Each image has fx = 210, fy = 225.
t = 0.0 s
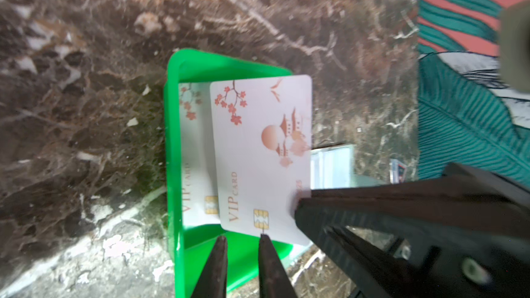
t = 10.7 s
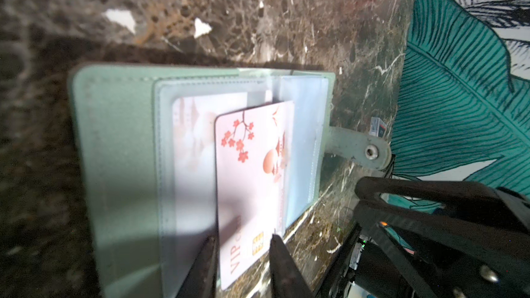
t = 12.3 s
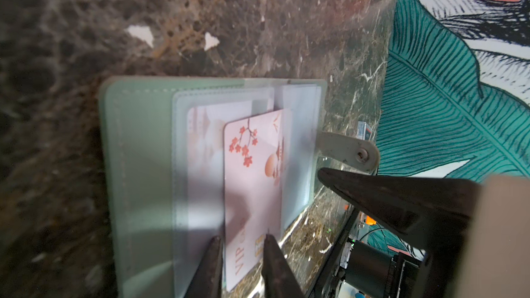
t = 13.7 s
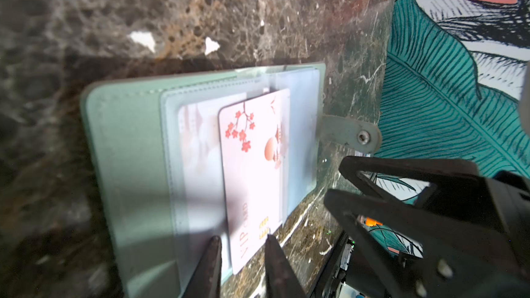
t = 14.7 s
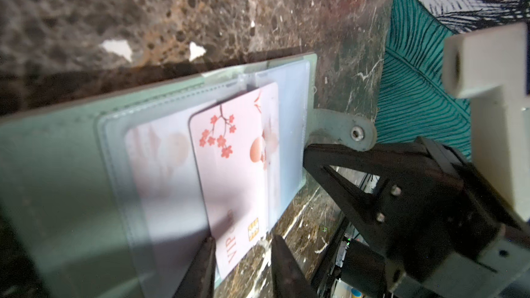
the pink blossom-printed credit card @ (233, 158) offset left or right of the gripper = left 3 mm
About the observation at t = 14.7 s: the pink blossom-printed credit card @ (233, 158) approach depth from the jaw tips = 19 mm
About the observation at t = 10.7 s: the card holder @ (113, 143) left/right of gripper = left
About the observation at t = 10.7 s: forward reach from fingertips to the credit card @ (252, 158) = 21 mm
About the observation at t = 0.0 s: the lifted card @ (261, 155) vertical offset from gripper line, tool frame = up 26 mm
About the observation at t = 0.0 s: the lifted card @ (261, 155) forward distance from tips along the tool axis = 32 mm
